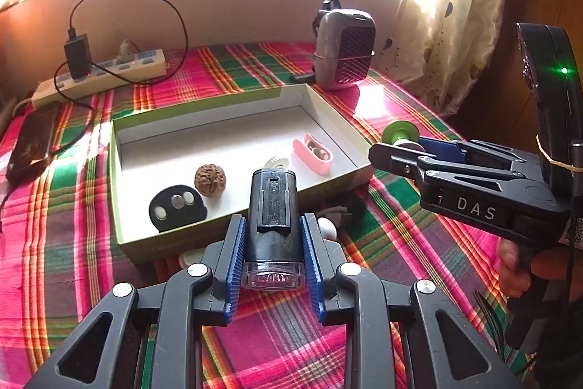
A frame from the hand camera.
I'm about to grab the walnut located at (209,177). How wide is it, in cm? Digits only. 2.7
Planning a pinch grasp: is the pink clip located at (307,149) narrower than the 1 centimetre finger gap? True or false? false
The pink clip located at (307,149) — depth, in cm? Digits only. 25.2
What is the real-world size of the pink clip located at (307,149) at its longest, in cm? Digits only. 4.0
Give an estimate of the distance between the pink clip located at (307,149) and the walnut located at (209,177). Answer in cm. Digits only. 10.3
